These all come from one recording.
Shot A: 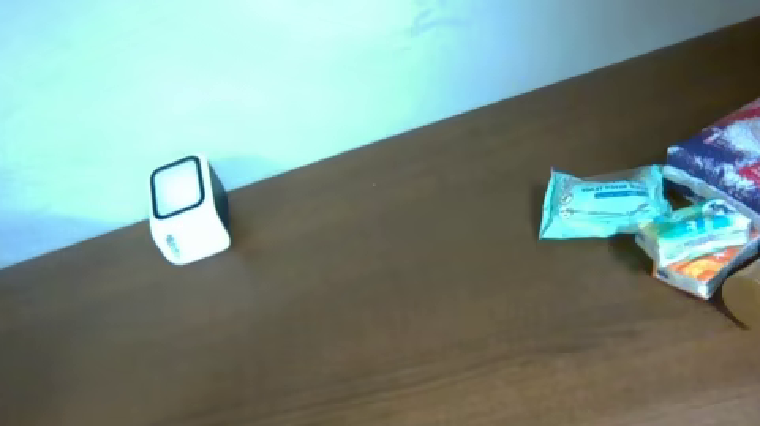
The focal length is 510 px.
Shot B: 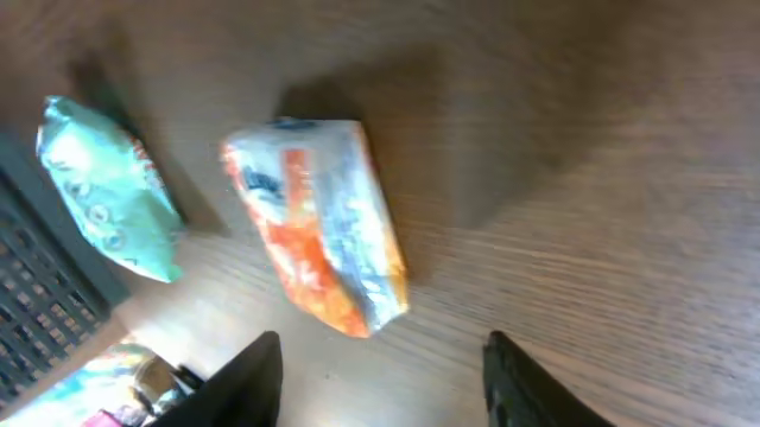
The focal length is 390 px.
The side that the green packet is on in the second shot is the left.
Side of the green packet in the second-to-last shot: right.
